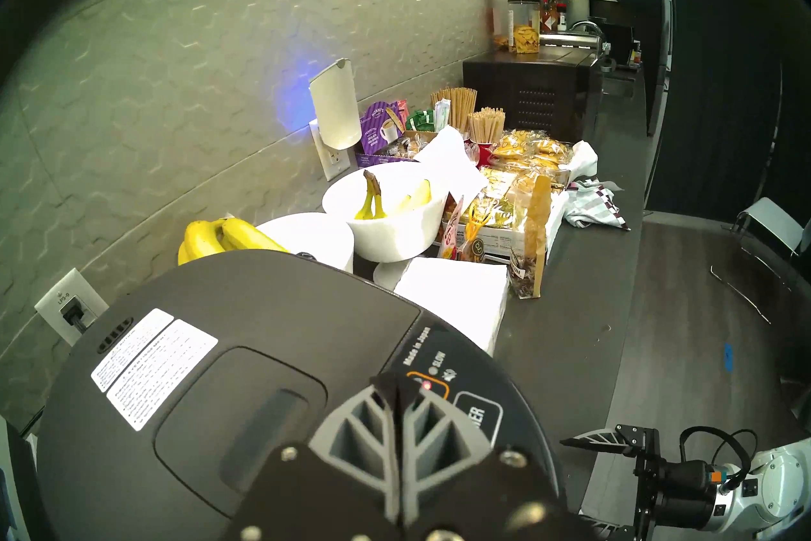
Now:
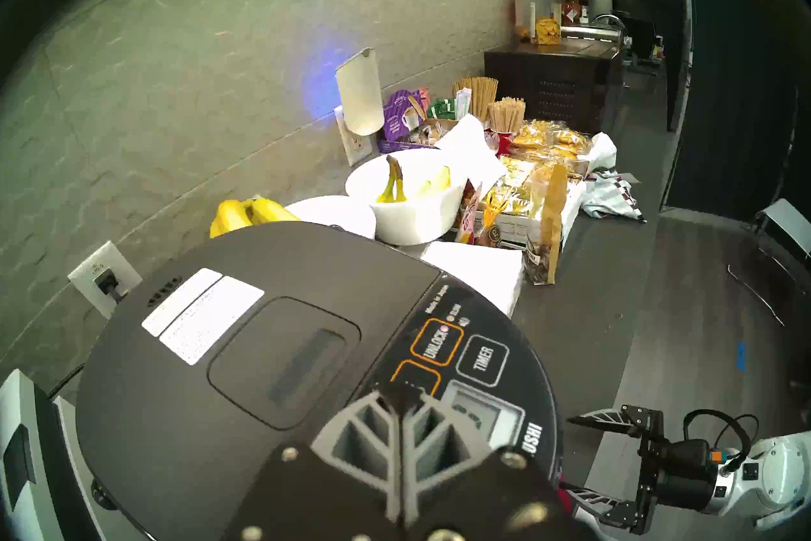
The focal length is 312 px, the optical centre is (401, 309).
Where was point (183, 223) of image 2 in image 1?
[151, 246]
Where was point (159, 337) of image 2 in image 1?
[106, 393]
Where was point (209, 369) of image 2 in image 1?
[155, 436]
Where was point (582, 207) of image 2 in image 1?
[565, 217]
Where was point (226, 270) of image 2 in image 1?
[179, 312]
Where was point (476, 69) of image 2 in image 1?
[455, 80]
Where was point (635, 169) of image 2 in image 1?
[616, 175]
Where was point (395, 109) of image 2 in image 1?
[372, 122]
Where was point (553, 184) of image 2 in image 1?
[536, 196]
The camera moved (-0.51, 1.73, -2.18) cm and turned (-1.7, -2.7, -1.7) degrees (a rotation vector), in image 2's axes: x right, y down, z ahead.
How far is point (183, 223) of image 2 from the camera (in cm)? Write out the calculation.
Same point in image 1: (151, 246)
Lens distortion: too large to triangulate
Estimated depth ≈ 43.0 cm
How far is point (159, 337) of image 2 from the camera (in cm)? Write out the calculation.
Same point in image 1: (106, 393)
Lens distortion: too large to triangulate
Estimated depth ≈ 15.8 cm
